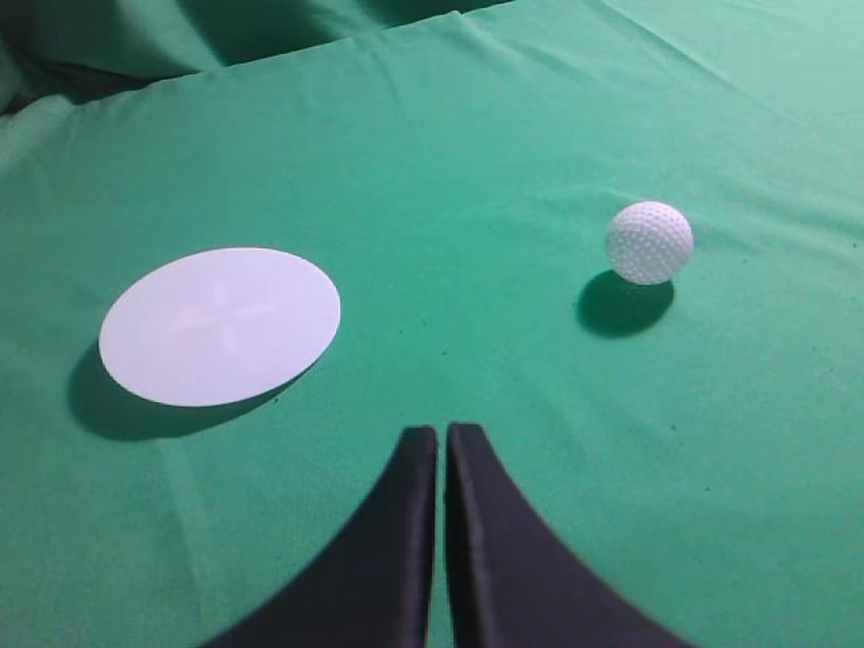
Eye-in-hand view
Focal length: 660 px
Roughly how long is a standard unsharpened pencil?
A standard unsharpened pencil is about 19 centimetres long.
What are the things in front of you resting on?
They are resting on a green cloth.
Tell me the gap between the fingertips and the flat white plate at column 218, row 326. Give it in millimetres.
roughly 253 millimeters
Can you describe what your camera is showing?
A flat white disc, like a plate, and a dimpled white ball rest on a green cloth, with the dark tips of my gripper at the bottom of the view.
